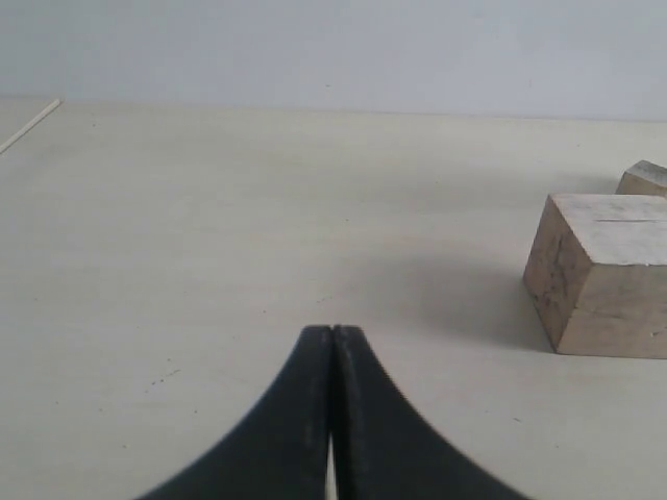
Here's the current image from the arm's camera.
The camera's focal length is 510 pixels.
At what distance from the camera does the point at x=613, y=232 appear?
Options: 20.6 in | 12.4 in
12.4 in

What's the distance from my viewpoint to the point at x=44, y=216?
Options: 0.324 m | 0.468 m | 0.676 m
0.468 m

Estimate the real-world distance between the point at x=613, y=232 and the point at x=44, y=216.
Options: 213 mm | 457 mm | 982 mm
457 mm

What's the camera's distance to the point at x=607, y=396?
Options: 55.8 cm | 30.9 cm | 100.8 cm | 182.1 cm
30.9 cm

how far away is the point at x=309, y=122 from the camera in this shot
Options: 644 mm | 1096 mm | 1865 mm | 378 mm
644 mm

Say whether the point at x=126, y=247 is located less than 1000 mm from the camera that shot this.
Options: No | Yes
Yes

